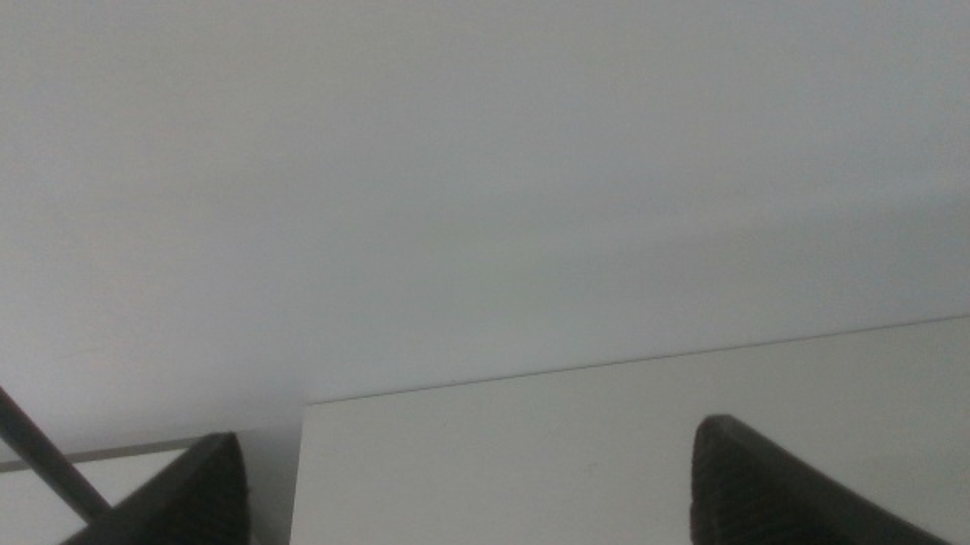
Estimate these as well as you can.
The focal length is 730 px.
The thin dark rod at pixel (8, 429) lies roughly 45 cm from the fingertips.
